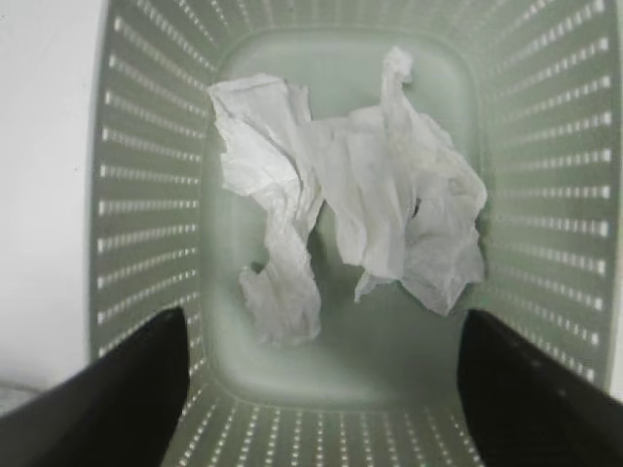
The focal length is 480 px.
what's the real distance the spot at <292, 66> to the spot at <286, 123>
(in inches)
Around 1.1 inches
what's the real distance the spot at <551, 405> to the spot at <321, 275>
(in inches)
Around 6.3 inches
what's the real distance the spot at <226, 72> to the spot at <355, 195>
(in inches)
Around 3.3 inches
